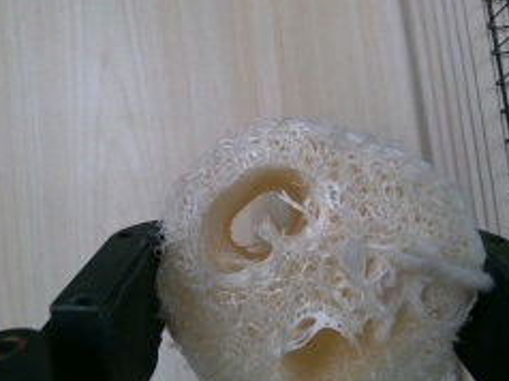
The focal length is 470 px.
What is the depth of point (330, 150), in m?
0.082
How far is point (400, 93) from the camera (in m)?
0.211
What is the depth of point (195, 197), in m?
0.087
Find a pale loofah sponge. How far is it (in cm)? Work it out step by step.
Position in the image: (324, 277)
Edges: (168, 206), (450, 344)
Span in pixels = √((450 - 168)² + (344 - 206)²) = 314 px
Actual span ≈ 5.8 cm
Distance from the camera = focal length × actual span / span in pixels = 470 × 5.8 / 314 = 8.7 cm
